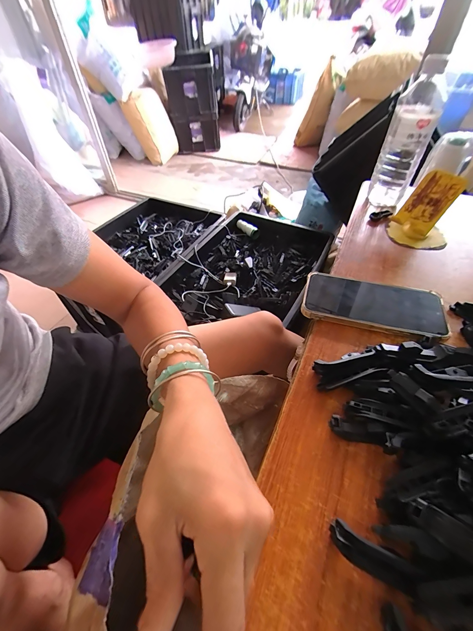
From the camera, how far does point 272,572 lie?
188 millimetres

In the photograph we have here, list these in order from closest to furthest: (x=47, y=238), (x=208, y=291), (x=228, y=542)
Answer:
(x=228, y=542)
(x=47, y=238)
(x=208, y=291)

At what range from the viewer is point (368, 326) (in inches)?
12.69

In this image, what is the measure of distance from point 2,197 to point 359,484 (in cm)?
33.4

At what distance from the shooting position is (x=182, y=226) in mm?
1120

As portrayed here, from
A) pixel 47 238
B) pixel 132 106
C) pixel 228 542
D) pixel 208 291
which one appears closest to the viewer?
pixel 228 542

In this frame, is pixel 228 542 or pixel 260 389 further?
pixel 260 389

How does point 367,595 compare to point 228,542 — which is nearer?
point 228,542

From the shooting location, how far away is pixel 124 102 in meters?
2.13

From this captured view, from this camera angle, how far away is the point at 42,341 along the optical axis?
325 mm

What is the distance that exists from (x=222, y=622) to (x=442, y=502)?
0.17 m

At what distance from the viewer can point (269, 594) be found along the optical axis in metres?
0.18

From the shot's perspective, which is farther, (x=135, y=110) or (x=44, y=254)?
(x=135, y=110)

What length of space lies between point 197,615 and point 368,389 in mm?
212

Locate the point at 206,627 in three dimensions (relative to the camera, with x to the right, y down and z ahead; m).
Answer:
(-0.012, 0.129, 0.111)

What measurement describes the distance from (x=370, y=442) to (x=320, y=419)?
0.04 metres

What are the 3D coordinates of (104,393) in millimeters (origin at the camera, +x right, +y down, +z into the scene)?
(-183, 108, 373)

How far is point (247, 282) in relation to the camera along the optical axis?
2.933 feet

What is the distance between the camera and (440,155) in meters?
0.48

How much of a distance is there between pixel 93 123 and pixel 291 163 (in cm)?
150.3

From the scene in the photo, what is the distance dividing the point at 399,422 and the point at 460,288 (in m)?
0.26

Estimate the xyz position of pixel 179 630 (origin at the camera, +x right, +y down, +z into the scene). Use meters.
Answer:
(-0.025, 0.140, 0.119)

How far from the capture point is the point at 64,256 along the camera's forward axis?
0.734 feet
